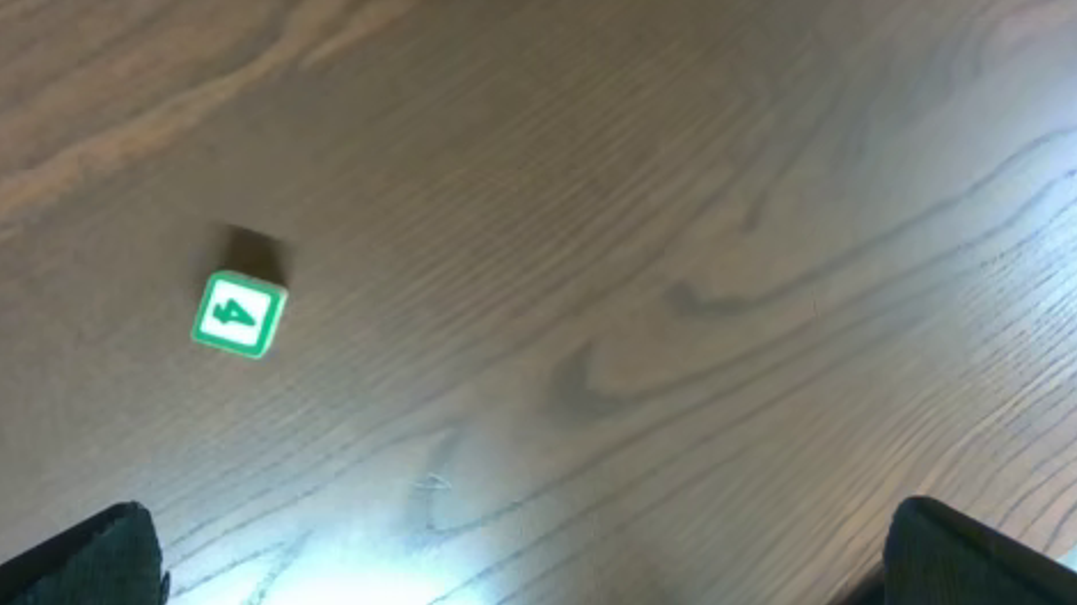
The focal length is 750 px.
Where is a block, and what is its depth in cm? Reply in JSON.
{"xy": [239, 312], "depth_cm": 30.7}
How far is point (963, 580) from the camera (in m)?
0.077
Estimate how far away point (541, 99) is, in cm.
35.9
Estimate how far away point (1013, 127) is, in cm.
41.4
